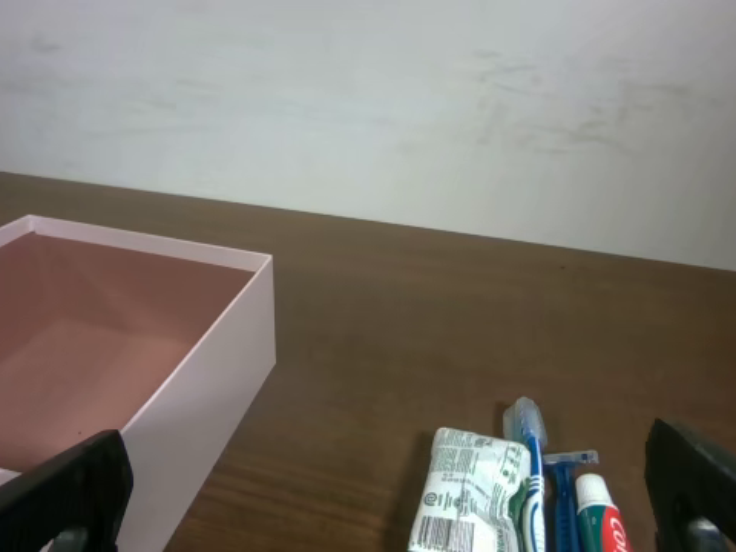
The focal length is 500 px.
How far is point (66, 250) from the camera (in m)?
0.365
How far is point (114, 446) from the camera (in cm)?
8.5
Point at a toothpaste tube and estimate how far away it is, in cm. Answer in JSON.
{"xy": [598, 519], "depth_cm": 25.6}
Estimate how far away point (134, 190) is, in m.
0.668
